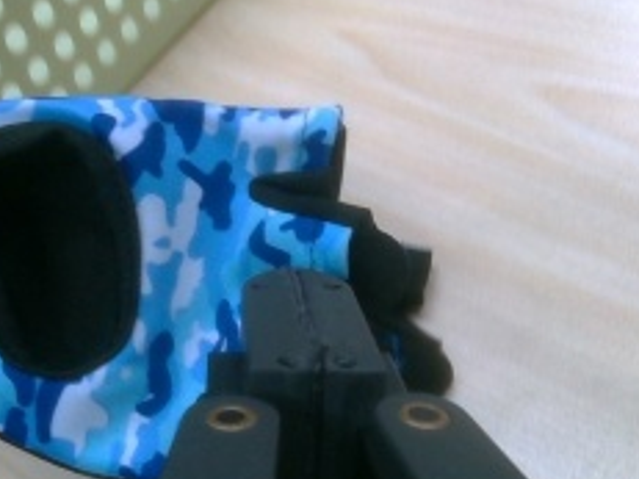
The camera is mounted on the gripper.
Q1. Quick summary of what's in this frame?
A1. A black gripper is over a blue camouflage fabric item with black trim on a light wood-look surface, with part of a perforated greenish container at the top left.

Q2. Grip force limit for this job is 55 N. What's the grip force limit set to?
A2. 55 N

Q3. Compare the depth of the glove at (203, 222) and pixel (12, 449). Which is farther? Return JSON.
A3. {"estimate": "pixel (12, 449)"}

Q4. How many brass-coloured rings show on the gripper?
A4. There are two brass-coloured rings.

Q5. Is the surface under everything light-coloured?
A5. Yes, it's light.

Q6. Depth to pixel (322, 167), please. (Unit: mm) Return JSON.
A6. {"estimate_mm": 118}

